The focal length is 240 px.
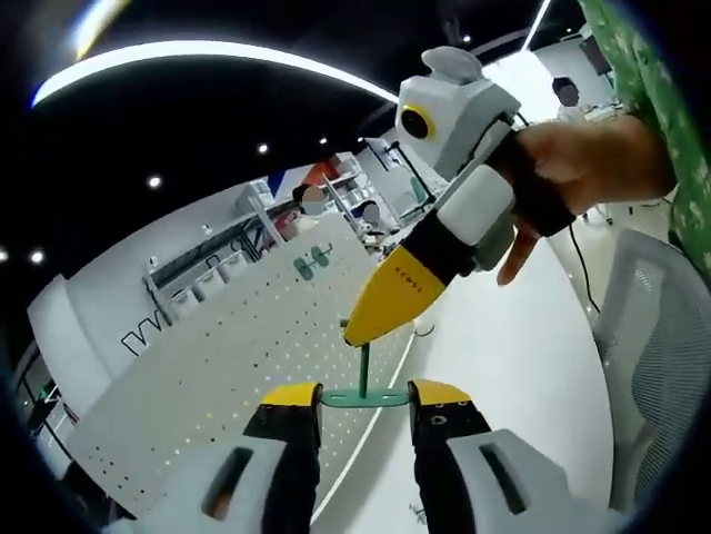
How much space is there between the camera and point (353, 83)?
2.341m

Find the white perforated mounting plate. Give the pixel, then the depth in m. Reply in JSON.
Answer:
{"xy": [212, 366], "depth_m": 0.244}

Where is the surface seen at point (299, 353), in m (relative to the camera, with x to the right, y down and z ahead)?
(-0.098, 0.128, 0.349)

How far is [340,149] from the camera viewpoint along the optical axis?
195.67 inches

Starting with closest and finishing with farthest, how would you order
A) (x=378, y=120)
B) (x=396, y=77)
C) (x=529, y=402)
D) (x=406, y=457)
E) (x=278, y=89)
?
(x=529, y=402) < (x=406, y=457) < (x=278, y=89) < (x=396, y=77) < (x=378, y=120)

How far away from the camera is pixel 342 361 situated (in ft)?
1.335

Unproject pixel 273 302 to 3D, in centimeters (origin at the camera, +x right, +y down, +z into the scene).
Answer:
(-13.6, 4.6, 34.7)

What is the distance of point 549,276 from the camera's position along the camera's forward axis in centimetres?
41.9

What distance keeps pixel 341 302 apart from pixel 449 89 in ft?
1.324

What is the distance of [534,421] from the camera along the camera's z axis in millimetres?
206

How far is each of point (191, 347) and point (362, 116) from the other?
5.416 m

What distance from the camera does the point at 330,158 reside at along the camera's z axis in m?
4.942

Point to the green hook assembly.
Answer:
(362, 366)

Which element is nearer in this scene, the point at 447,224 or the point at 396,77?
the point at 447,224

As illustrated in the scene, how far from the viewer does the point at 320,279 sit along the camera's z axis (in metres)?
0.433

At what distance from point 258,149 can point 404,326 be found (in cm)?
364.7

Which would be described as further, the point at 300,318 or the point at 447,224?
the point at 300,318

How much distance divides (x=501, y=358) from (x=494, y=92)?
41.0cm

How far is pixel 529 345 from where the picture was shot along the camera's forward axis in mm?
327
